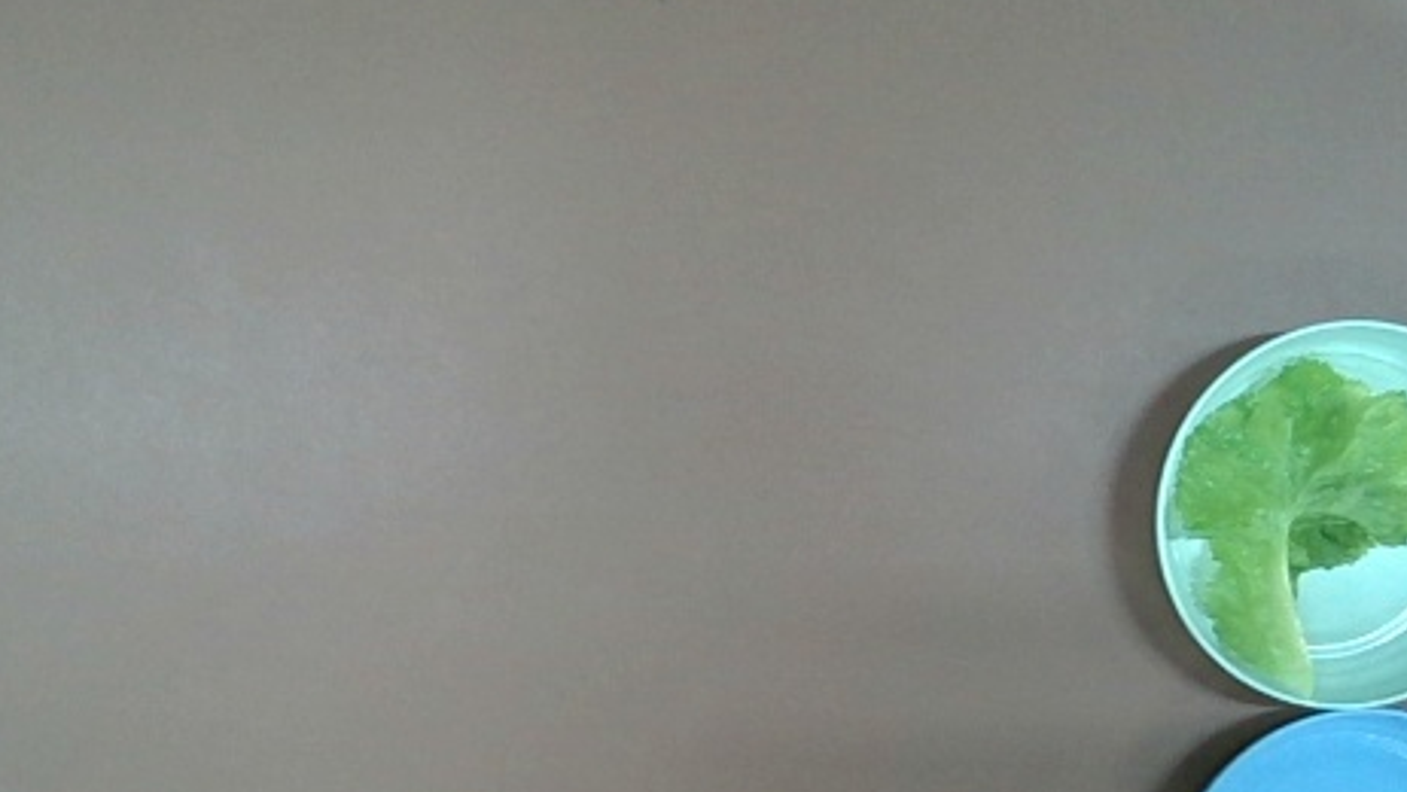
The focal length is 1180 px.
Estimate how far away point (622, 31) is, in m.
0.609
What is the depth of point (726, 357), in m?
0.619
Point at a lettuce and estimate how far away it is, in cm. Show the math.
Pixel: (1311, 470)
Edge pixels: (1209, 614), (1384, 391)
Apparent span = sqrt((1384 - 1209)^2 + (614 - 391)^2) = 283 px
True span ≈ 14.5 cm
Distance from the camera = focal length * true span / apparent span = 1180 * 14.5 / 283 = 60.5 cm
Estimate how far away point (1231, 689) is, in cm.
62.9
